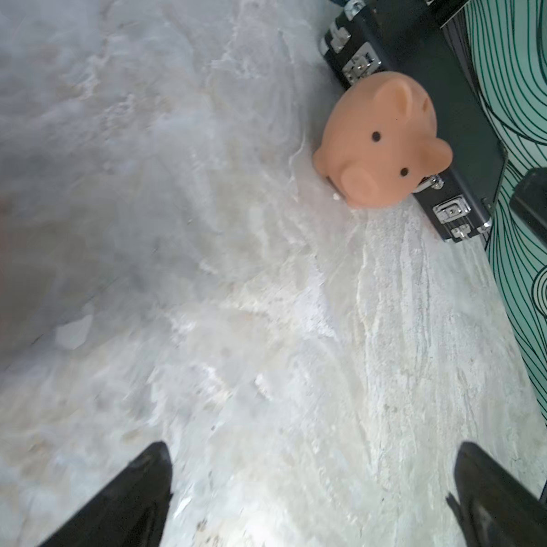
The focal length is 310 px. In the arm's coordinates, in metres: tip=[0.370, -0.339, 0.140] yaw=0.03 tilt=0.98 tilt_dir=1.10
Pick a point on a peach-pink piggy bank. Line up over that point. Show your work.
Peach-pink piggy bank: at (380, 151)
Spot straight below the gripper: (192, 424)
Error right in the image ~ 0.105 m
Error up in the image ~ 0.195 m
Image right, in the arm's axes = (cos(yaw), sin(yaw)) = (cos(0.03), sin(0.03)) = (1.000, 0.030)
Image up, in the arm's axes = (-sin(yaw), cos(yaw)) = (-0.030, 1.000)
Move = error right * image right + error up * image up = 0.105 * (1.000, 0.030) + 0.195 * (-0.030, 1.000) = (0.099, 0.198) m
Goal = tip + move = (0.370, -0.339) + (0.099, 0.198) = (0.469, -0.141) m
Distance to move = sqrt(0.099**2 + 0.198**2) = 0.221 m
Lined up to begin with (within 0.02 m)? 0.221 >= 0.02, so no
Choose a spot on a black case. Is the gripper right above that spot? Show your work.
Black case: at (386, 35)
Spot straight below the gripper: (192, 424)
Error right in the image ~ 0.144 m
Error up in the image ~ 0.370 m
Image right, in the arm's axes = (cos(yaw), sin(yaw)) = (cos(0.03), sin(0.03)) = (1.000, 0.030)
Image up, in the arm's axes = (-sin(yaw), cos(yaw)) = (-0.030, 1.000)
Move = error right * image right + error up * image up = 0.144 * (1.000, 0.030) + 0.370 * (-0.030, 1.000) = (0.133, 0.374) m
Goal = tip + move = (0.370, -0.339) + (0.133, 0.374) = (0.503, 0.035) m
Distance to move = sqrt(0.133**2 + 0.374**2) = 0.397 m
Lined up (within 0.02 m)? 0.397 >= 0.02, so no
